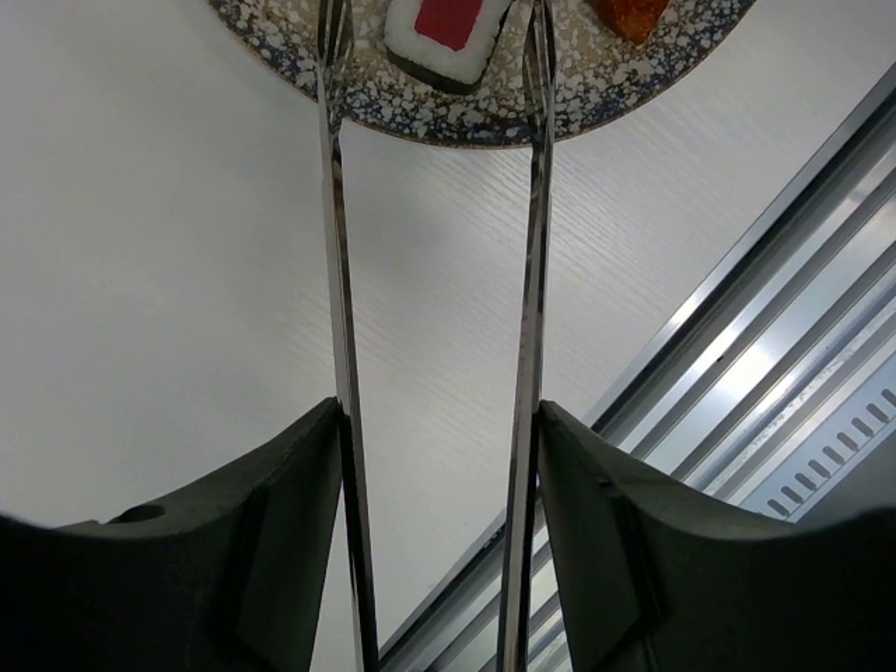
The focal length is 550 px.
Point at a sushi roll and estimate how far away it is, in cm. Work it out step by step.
Position in the image: (440, 41)
Endpoints: (387, 47), (493, 47)
Size in the image = 493 − 387 = 106 px
True size ≈ 4.0 cm
Depth = focal length × true size / size in the image = 550 × 4.0 / 106 = 20.8 cm
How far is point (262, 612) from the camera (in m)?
0.081
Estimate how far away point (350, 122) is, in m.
0.241
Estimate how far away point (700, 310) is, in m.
0.289
